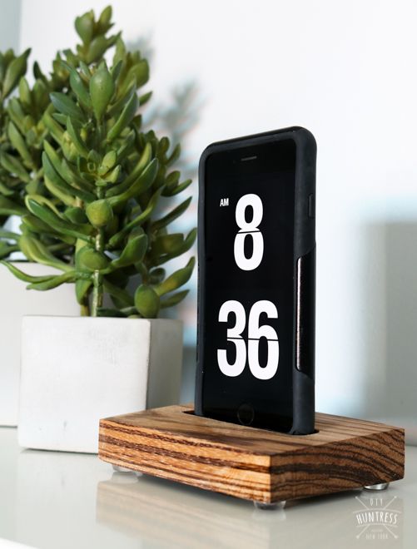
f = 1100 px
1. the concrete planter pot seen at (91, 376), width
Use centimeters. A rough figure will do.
About 7 centimeters, judging by the image.
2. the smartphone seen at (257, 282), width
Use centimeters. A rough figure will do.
About 6 centimeters, judging by the image.
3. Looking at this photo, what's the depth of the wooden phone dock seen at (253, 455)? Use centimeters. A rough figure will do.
Around 46 centimeters.
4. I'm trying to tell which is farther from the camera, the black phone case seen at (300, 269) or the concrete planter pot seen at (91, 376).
The farther one is the concrete planter pot.
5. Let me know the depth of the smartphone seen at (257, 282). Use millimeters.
Its depth is about 529 millimeters.
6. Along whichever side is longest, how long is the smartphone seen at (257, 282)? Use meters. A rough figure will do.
Around 0.14 meters long.
